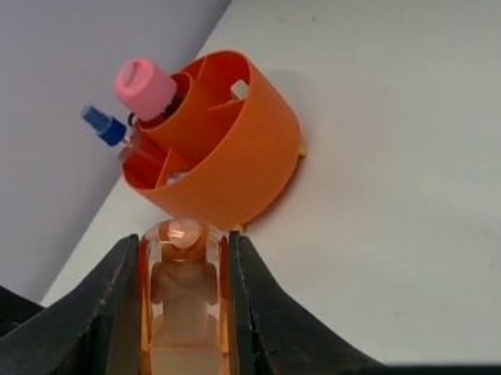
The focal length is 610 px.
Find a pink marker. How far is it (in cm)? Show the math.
Position in the image: (145, 86)
Edges: (122, 66), (169, 112)
Span in pixels = √((169 - 122)² + (112 - 66)²) = 66 px
True span ≈ 5.3 cm
Distance = focal length × true span / span in pixels = 610 × 5.3 / 66 = 49.0 cm
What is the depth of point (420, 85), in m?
0.487
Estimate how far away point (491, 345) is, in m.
0.341
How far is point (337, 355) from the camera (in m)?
0.079
